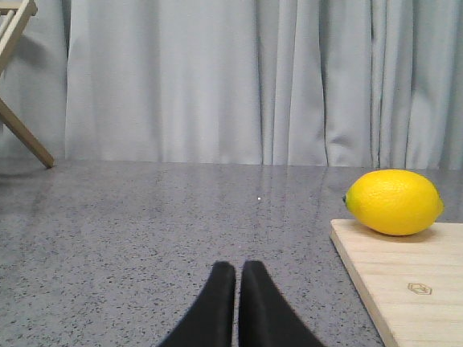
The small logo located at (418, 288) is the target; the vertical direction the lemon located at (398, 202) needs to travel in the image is down.
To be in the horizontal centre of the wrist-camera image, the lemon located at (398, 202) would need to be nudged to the left.
